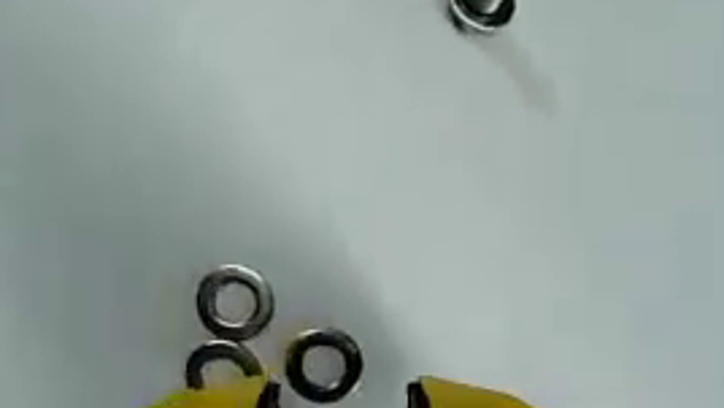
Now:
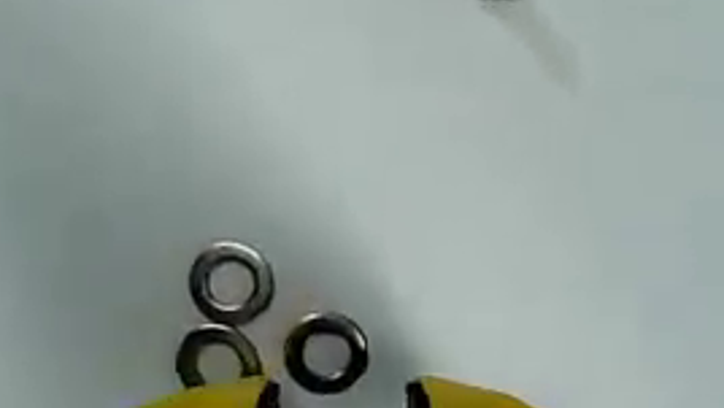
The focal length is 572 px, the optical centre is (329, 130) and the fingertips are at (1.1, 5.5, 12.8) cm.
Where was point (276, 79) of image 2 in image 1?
[270, 111]
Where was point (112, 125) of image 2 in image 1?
[116, 155]
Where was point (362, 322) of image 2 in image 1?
[356, 336]
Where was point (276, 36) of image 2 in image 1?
[270, 71]
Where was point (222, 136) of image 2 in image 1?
[221, 165]
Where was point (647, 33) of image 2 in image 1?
[623, 59]
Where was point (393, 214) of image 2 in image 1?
[382, 235]
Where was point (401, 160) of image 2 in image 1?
[389, 185]
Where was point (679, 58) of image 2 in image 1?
[656, 81]
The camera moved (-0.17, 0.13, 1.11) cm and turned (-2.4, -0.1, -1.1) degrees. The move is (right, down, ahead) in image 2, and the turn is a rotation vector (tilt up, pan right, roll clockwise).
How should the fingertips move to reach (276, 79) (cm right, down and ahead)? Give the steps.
Match in image 1: (270, 111)
Lens distortion: small
Corrected for the turn = (270, 111) rotated by (2.4, 0.1, 1.1) degrees = (271, 86)
Disparity in y = 86 − 79 = 7 px, too small to triangulate
Estimated depth ≈ 13.9 cm
Right of the camera = (x − centre x) × depth ÷ focal length = (276 − 329) × 13.9 ÷ 572 = -1.3 cm
Down from the camera = (y − centre y) × depth ÷ focal length = (79 − 130) × 13.9 ÷ 572 = -1.2 cm
Offset = (right, down, depth) − fingertips = (-1.3, -1.2, 13.9) − (1.1, 5.5, 12.8) = (-2.4, -6.7, 1.1) cm
Between the fingers? no
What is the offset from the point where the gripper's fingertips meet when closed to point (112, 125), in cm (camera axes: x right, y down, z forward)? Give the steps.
Match in image 1: (116, 155)
Lens distortion: small
Corrected for the turn = (116, 155) rotated by (2.4, 0.1, 1.1) degrees = (117, 127)
Disparity in x = 117 − 112 = 5 px, too small to triangulate
Estimated depth ≈ 13.5 cm
Right of the camera ≈ -5.4 cm
Down from the camera ≈ -0.1 cm
Offset = (right, down, depth) − fingertips = (-5.4, -0.1, 13.5) − (1.1, 5.5, 12.8) = (-6.5, -5.6, 0.7) cm
Between the fingers? no
